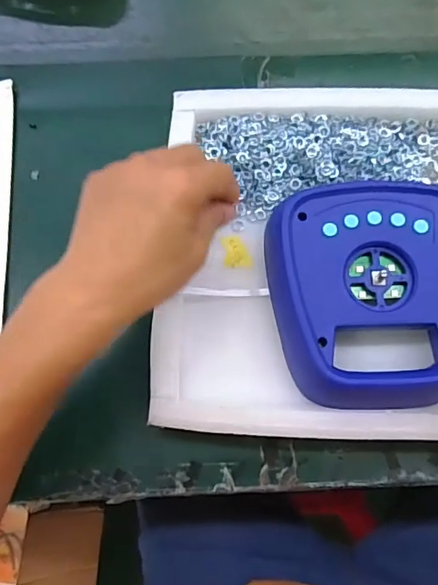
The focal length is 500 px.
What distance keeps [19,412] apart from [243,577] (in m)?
0.312

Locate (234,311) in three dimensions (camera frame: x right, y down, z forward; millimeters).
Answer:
(13, 15, 410)

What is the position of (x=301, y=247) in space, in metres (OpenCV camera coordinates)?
(0.064, -0.035, 0.386)

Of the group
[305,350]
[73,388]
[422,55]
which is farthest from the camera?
[422,55]

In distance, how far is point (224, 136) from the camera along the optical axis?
1.454 feet

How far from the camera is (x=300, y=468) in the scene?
404 millimetres

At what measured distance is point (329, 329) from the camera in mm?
370

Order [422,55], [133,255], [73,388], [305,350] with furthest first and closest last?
[422,55] → [73,388] → [305,350] → [133,255]

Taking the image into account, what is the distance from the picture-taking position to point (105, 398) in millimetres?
421

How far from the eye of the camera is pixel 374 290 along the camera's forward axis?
38.6 centimetres

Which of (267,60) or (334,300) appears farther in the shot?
(267,60)

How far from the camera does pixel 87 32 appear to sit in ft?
1.723

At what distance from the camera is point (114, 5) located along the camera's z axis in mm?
560

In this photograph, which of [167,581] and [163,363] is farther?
[167,581]

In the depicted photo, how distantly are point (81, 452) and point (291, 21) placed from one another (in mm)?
460

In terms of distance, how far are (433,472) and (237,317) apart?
0.198 metres

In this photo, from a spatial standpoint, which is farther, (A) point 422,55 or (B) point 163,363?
(A) point 422,55

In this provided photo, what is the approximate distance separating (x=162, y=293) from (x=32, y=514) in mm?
619

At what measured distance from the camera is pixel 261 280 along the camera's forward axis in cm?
41.4

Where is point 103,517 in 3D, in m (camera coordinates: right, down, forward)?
(-0.200, 0.391, 0.891)

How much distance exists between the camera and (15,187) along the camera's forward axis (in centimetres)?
47.6

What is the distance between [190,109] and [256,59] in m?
0.110

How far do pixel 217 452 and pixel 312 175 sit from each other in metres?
0.247
